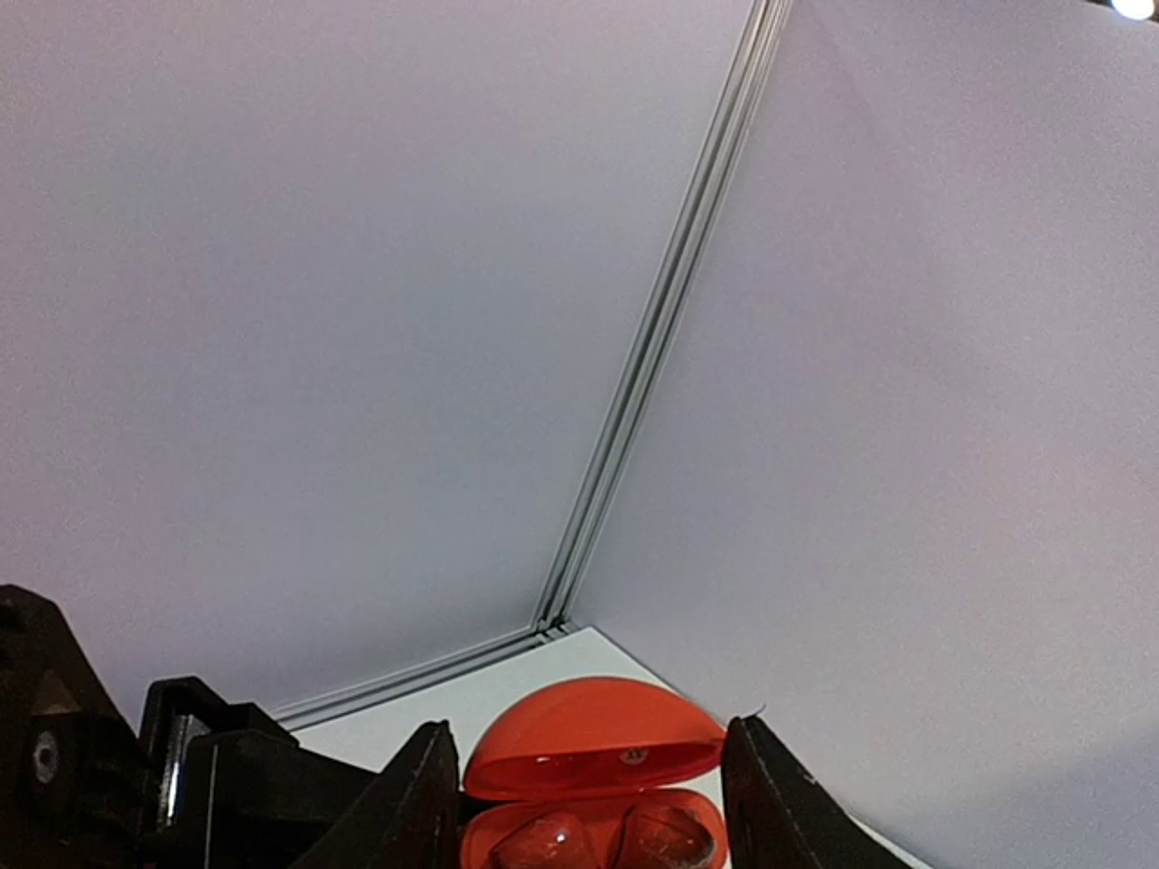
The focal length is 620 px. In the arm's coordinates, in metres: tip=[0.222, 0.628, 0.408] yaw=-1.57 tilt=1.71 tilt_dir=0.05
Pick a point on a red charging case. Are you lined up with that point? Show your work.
Red charging case: pixel (589, 750)
Where the gripper would land, going straight down: (589, 751)
Gap right in the image ≈ -0.003 m
Gap up in the image ≈ -0.007 m
Image right, in the arm's axes = (cos(yaw), sin(yaw)) = (cos(-1.57), sin(-1.57)) = (0.001, -1.000)
Image up, in the arm's axes = (-sin(yaw), cos(yaw)) = (1.000, 0.001)
Move = gap right · image right + gap up · image up = -0.003 · (0.001, -1.000) + (-0.007) · (1.000, 0.001) = (-0.007, 0.003) m
New position = tip + move = (0.222, 0.628) + (-0.007, 0.003) = (0.215, 0.631) m
Length of the move = √((-0.007)² + 0.003²) = 0.008 m
Lined up (within 0.02 m)? 0.008 < 0.02, so yes
